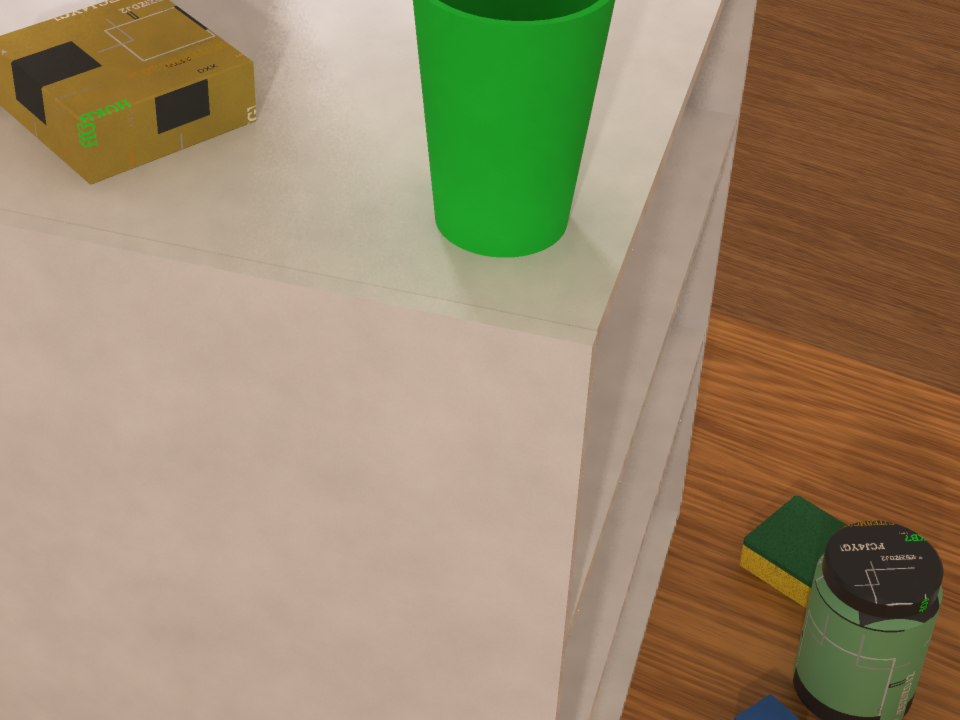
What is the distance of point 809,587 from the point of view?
1188 mm

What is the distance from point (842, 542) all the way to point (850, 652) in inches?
2.56

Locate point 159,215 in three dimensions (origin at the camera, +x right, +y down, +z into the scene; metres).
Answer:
(-0.120, -0.054, 0.678)

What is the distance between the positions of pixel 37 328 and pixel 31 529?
0.381 ft

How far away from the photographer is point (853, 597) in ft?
3.457

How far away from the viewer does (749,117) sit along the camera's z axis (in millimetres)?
3009

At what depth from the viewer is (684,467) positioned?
1.228 metres

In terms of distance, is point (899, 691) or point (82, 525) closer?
point (82, 525)

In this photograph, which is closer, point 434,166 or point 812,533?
point 434,166

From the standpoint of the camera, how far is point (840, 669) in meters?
1.087

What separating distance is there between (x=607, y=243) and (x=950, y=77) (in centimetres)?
261.4

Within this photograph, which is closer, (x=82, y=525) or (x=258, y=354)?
(x=258, y=354)

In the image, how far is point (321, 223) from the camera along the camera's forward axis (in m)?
0.678

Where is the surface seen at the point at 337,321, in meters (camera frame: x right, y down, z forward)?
(-0.051, -0.014, 0.653)

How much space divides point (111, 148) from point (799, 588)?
0.657 metres

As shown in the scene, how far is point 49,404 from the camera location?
0.722 meters

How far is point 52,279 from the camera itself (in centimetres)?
67.9
